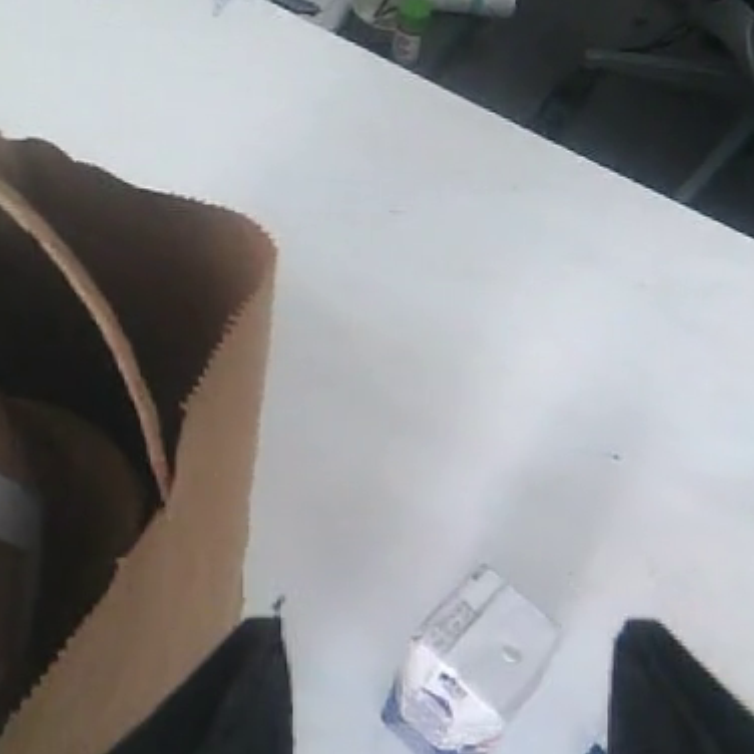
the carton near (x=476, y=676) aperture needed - 1.8 inches
